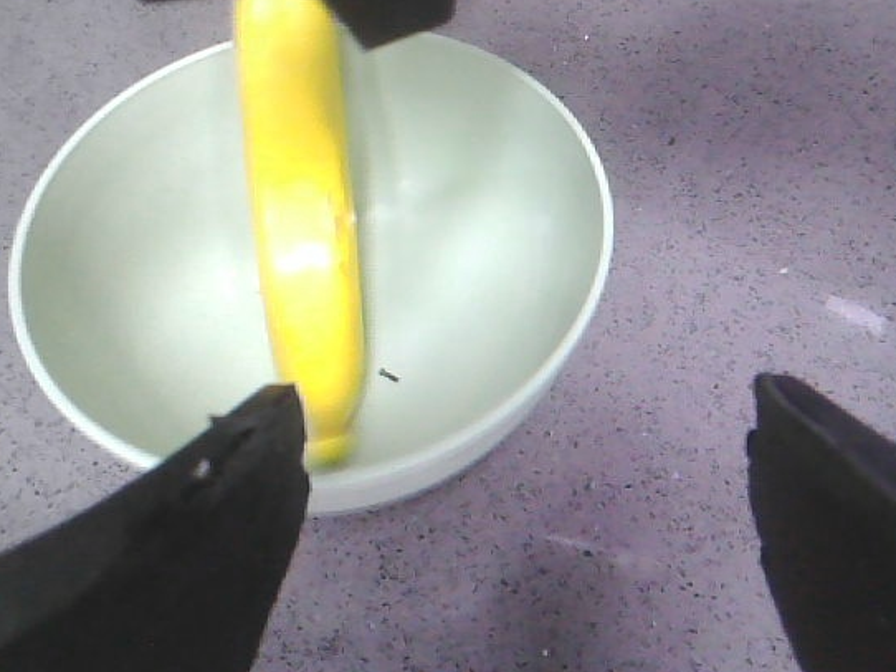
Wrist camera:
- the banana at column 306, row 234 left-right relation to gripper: left
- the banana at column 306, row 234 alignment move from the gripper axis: 0.079 m to the left / 0.032 m down
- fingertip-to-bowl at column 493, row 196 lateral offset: 1 centimeter left
